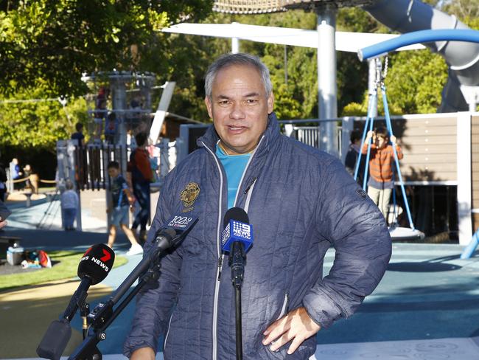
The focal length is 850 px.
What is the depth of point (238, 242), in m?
2.64
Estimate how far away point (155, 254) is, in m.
2.71
